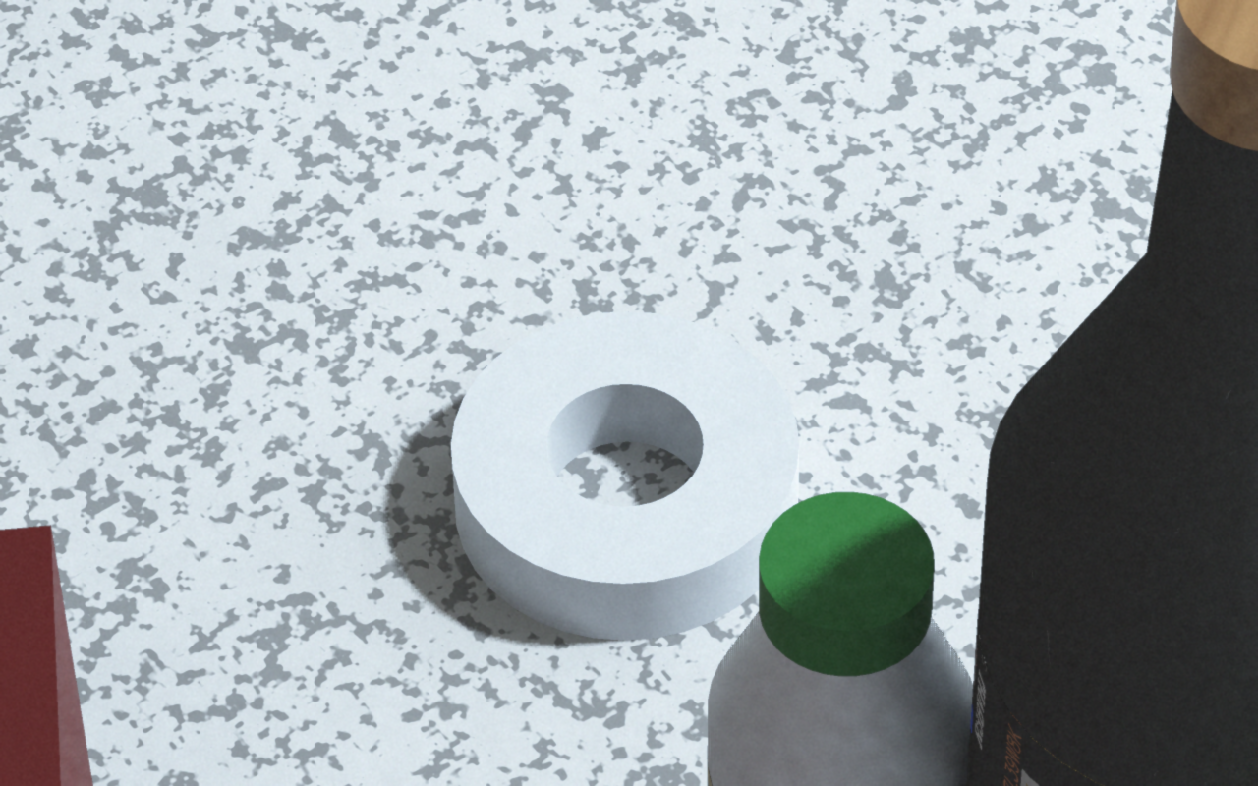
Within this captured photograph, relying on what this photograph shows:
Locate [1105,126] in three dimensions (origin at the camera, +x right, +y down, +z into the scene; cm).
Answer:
(10.4, -5.8, 114.4)

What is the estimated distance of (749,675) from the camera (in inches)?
35.78

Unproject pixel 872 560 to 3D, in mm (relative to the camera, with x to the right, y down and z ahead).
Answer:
(41, 29, 892)

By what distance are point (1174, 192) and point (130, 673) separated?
1.120ft

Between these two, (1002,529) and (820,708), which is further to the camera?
(820,708)

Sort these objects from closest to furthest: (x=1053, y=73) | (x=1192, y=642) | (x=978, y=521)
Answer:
(x=1192, y=642) < (x=978, y=521) < (x=1053, y=73)

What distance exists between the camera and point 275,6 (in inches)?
46.08

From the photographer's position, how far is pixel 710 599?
3.459ft

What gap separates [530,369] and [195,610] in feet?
0.279

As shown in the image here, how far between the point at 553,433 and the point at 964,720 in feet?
0.587

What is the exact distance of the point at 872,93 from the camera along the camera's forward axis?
1.151 m

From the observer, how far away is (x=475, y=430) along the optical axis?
3.504 feet

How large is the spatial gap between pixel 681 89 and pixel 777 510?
135 mm

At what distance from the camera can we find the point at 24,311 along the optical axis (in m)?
1.115

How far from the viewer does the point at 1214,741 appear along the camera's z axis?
0.833 m

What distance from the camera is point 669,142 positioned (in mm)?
1143

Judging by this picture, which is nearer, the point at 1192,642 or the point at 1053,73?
the point at 1192,642

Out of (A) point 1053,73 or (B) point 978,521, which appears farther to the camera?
(A) point 1053,73

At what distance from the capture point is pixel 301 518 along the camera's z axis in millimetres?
1078

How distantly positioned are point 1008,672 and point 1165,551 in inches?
2.03

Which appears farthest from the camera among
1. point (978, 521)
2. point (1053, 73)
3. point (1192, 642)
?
point (1053, 73)

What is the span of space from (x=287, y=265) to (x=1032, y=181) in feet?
0.533

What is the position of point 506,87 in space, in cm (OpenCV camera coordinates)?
(-2.7, -6.7, 115.4)
